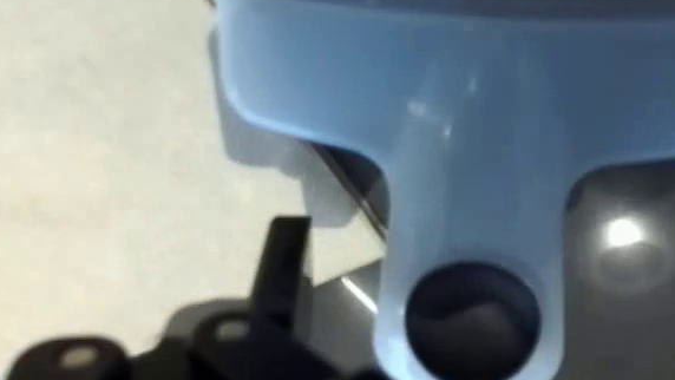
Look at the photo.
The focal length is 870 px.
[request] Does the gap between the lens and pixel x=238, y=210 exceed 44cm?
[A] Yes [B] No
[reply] [B]
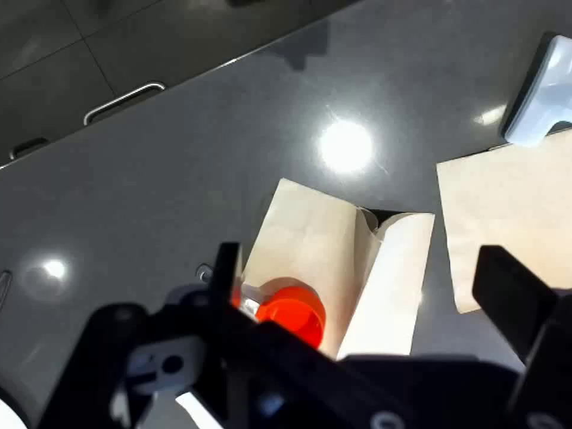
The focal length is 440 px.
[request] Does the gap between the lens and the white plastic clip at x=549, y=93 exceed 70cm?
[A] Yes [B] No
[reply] [B]
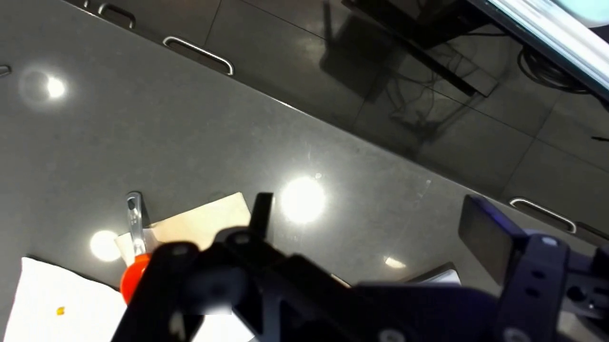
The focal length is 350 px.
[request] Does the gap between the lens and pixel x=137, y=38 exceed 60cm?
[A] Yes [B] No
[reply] [B]
